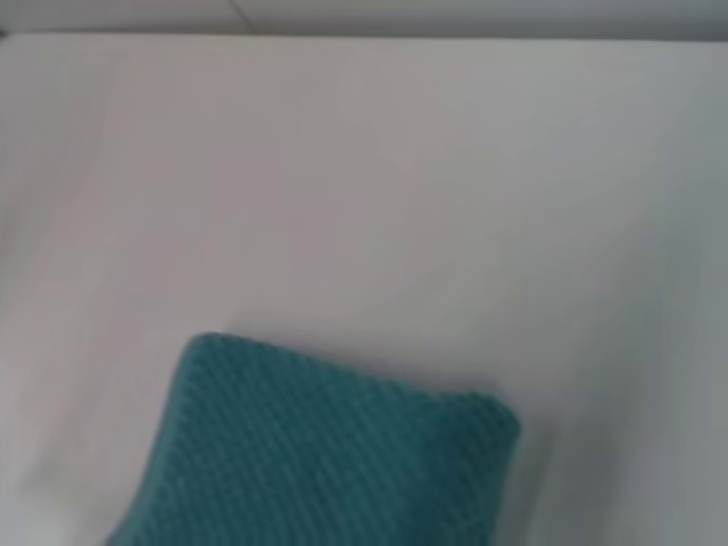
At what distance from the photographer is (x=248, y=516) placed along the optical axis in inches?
13.86

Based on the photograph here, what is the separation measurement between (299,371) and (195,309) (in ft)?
0.28

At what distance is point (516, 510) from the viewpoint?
12.36 inches

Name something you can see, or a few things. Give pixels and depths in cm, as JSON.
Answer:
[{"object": "towel", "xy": [330, 456], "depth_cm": 34.7}]

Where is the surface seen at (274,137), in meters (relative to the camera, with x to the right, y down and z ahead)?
(-0.045, -0.082, 0.448)

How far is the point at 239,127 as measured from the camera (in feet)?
1.53

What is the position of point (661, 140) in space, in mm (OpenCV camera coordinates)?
(154, -62, 348)

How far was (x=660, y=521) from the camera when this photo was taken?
0.29 metres

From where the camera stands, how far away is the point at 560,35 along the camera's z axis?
431 millimetres

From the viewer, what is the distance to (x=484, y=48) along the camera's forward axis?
0.41 metres

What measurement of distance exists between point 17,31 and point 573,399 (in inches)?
23.84

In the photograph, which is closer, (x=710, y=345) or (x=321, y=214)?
(x=710, y=345)

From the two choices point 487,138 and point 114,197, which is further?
point 114,197

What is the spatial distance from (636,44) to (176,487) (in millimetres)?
335

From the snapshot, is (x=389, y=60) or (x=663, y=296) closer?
(x=663, y=296)

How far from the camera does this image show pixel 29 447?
16.84 inches

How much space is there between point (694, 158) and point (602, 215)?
0.05 metres

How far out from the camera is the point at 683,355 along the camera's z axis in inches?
12.25
